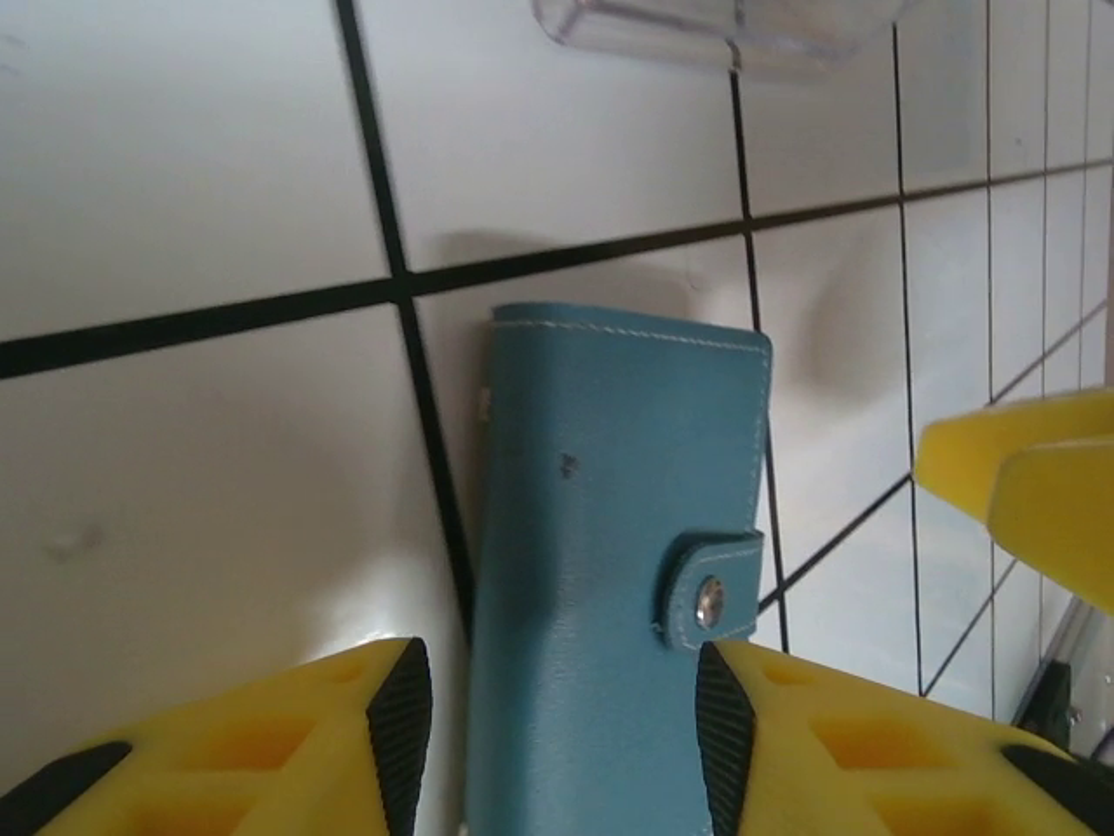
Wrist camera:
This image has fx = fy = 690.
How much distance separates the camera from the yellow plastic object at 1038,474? Roughly 10.0 centimetres
